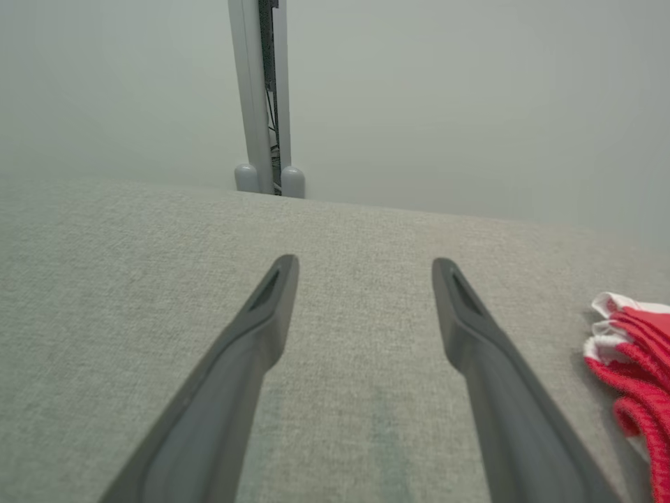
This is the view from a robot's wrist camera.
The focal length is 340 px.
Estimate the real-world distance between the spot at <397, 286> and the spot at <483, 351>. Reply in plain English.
Somewhere around 136 mm.
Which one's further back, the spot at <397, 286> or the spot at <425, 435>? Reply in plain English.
The spot at <397, 286> lies farther out.
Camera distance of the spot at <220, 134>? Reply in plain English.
It's 554 mm away.
